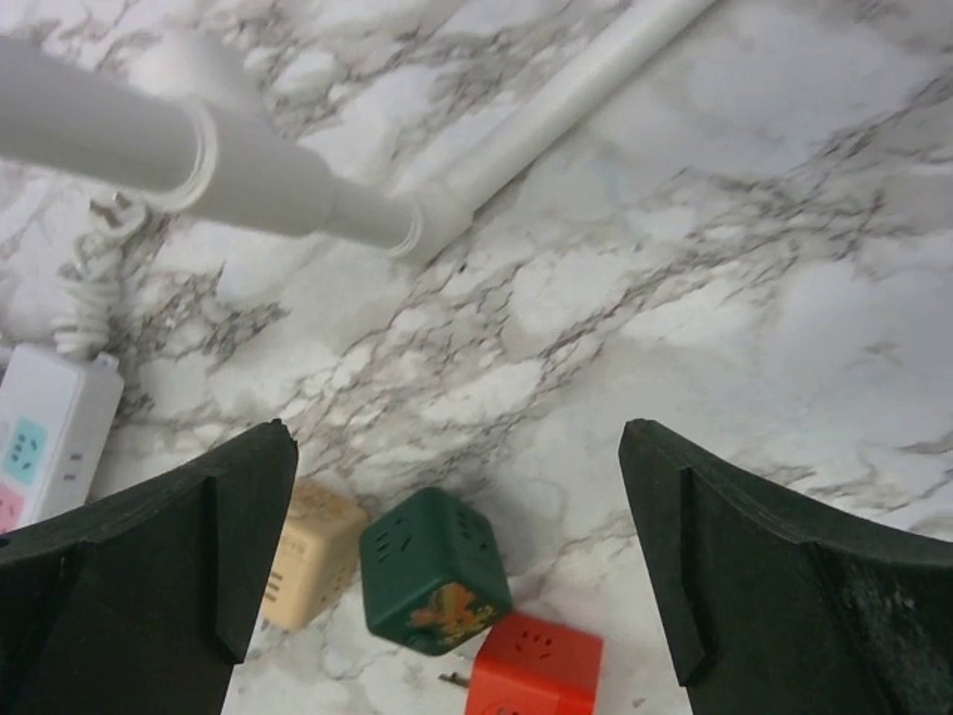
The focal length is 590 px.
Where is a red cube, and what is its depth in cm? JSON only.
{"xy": [538, 666], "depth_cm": 27.9}
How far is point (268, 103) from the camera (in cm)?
36.4
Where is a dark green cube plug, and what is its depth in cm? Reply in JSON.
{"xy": [432, 565], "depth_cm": 26.6}
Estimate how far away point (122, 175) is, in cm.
14.6
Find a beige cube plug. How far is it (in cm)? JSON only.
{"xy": [316, 559], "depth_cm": 29.9}
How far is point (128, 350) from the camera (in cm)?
40.0
